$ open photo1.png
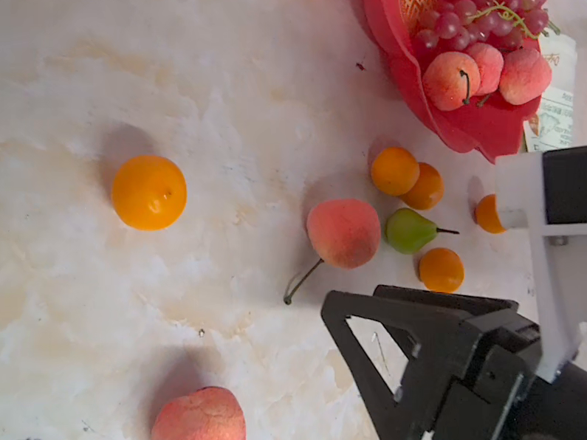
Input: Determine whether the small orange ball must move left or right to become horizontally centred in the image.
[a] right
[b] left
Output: a
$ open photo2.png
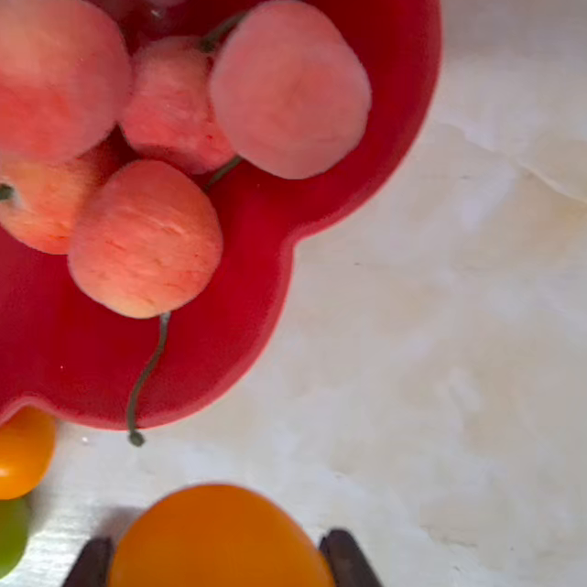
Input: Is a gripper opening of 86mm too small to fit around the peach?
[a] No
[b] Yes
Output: a
